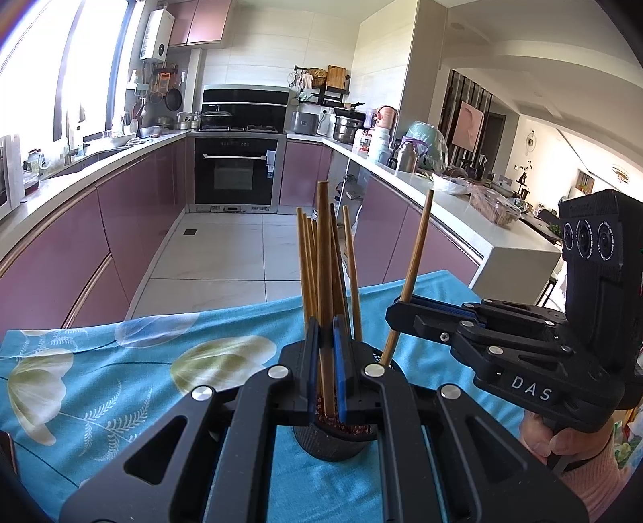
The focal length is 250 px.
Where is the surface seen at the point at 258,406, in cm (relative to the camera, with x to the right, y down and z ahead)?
(-1.9, 4.3, 6.2)

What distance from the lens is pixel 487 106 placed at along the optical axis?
2.739 m

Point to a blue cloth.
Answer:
(121, 386)

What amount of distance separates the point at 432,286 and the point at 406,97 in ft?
4.923

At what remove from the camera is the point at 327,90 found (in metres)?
2.205

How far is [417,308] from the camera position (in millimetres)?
132

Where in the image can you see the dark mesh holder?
(329, 444)

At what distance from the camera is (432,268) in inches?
30.18

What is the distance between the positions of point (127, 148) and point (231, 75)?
5.158 ft

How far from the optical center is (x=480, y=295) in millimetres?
603

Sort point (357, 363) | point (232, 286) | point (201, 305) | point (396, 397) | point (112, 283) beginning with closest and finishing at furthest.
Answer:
point (396, 397), point (357, 363), point (112, 283), point (201, 305), point (232, 286)

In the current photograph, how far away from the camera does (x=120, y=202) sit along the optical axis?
0.850 m

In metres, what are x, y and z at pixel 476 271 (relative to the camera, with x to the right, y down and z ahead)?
(0.411, 0.032, 0.579)

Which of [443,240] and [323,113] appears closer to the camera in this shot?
[443,240]

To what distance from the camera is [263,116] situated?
2.130 m

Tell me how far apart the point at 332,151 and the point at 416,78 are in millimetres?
915

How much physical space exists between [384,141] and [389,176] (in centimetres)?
47.3

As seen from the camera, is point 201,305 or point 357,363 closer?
point 357,363

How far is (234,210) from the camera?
2237 mm
